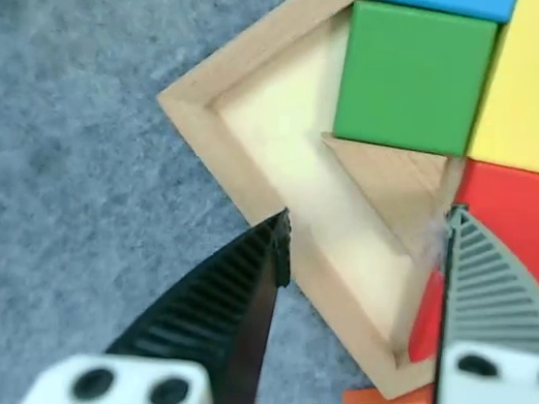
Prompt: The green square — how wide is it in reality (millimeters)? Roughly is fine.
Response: 35

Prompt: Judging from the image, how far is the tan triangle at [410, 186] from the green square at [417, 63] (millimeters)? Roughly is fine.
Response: 34

